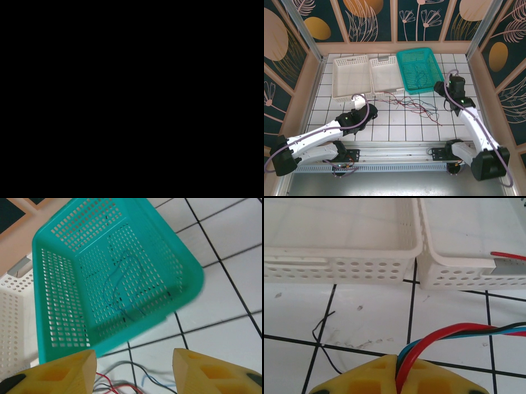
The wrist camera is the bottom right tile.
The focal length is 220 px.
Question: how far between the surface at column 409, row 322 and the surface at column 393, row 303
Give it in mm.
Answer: 30 mm

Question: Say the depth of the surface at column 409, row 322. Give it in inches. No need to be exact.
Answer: 10 in

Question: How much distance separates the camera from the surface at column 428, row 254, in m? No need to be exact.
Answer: 0.23 m

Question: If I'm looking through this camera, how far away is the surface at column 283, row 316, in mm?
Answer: 252 mm

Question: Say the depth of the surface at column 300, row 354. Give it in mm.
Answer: 236 mm

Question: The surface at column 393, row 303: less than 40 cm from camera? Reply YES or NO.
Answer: YES

